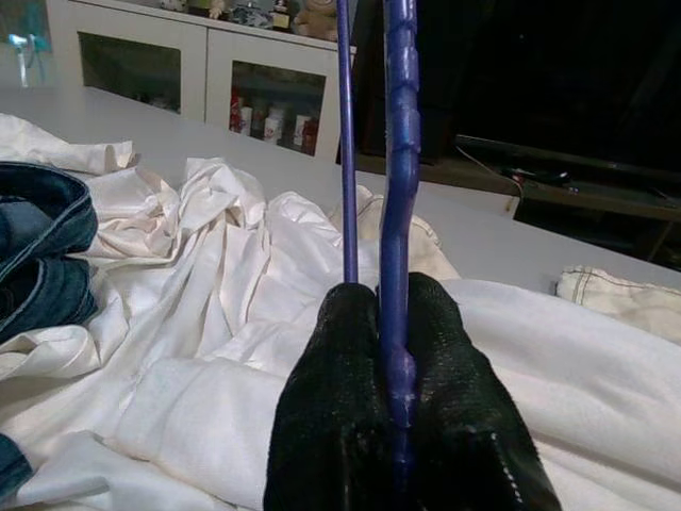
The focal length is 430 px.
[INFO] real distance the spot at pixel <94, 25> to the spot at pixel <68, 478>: 1221 millimeters.
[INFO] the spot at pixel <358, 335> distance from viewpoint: 70 millimeters.
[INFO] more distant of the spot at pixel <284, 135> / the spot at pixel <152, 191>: The spot at pixel <284, 135>.
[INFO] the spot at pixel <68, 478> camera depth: 155 millimeters.
